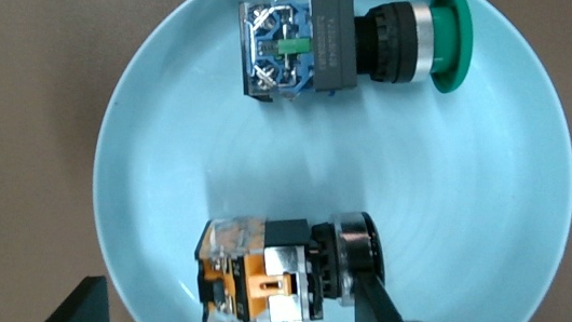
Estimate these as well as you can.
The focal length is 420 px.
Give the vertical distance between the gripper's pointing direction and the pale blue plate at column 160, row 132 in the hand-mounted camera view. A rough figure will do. up 6 centimetres
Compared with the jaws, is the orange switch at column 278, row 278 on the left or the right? right
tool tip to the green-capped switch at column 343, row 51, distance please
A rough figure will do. 10 centimetres
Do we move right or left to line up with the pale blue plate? left
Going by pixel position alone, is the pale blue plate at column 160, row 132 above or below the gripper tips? above
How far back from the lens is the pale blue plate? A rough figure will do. 18 centimetres
